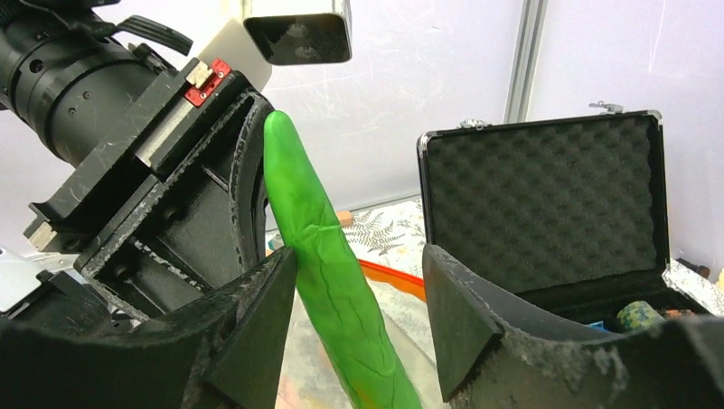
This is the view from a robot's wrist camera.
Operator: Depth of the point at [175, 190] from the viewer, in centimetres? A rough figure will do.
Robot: 15
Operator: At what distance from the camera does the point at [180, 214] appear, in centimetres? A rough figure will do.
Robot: 16
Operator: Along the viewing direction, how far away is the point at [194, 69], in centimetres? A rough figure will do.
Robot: 14
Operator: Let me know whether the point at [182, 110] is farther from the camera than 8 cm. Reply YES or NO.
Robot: YES
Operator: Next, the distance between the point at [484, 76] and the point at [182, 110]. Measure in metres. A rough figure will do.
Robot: 0.70
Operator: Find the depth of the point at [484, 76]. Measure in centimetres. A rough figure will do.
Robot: 75
